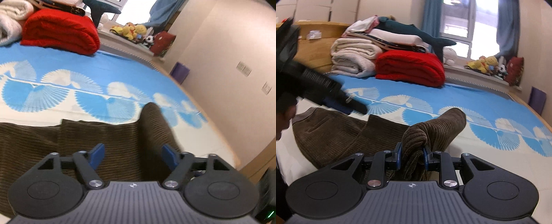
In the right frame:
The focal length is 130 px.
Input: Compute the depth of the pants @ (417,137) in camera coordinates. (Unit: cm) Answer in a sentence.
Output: The z-distance from the camera to the pants @ (417,137) is 13.1 centimeters.
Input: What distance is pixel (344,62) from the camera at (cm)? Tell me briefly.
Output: Pixel (344,62) appears at a camera distance of 106.5 centimeters.
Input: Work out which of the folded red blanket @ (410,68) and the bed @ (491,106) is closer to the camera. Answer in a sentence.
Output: In this photo, of the folded red blanket @ (410,68) and the bed @ (491,106), the one closer to the camera is the bed.
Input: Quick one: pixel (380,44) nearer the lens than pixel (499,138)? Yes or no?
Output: No
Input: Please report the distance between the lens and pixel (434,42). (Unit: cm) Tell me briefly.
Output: Pixel (434,42) is at a depth of 99.7 centimeters.
